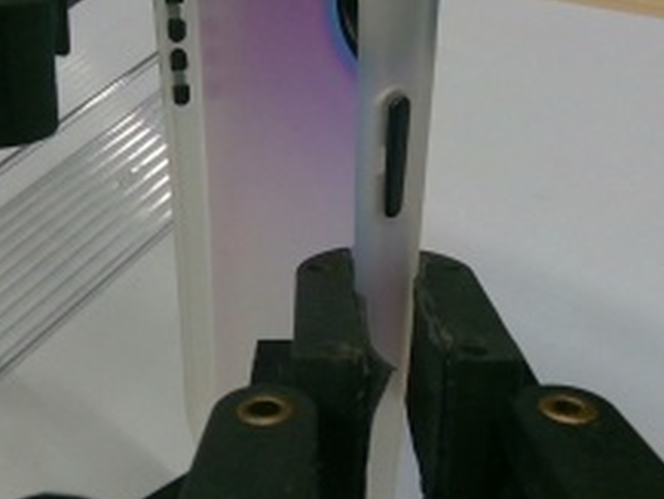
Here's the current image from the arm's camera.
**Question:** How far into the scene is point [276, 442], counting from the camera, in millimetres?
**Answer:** 65

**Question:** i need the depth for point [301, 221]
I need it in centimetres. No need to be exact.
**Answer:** 13

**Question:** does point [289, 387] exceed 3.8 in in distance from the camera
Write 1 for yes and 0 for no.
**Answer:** 0

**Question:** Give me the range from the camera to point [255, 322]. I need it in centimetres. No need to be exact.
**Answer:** 14

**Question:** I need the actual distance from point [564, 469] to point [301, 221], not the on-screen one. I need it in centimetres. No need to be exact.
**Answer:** 7

